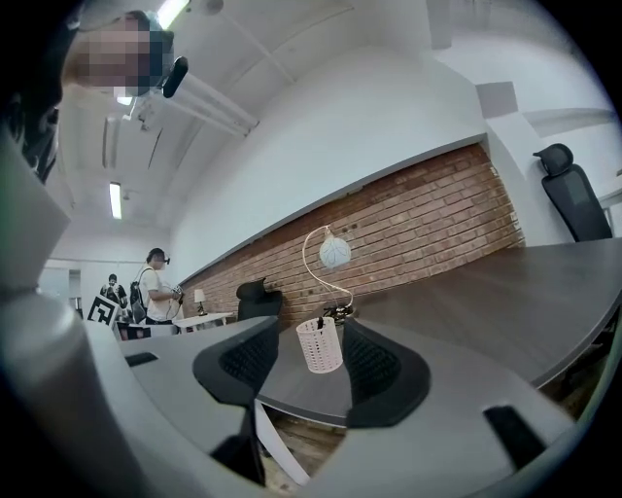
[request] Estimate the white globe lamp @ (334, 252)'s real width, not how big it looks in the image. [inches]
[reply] 4.8 inches
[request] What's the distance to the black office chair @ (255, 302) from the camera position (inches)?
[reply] 46.8 inches
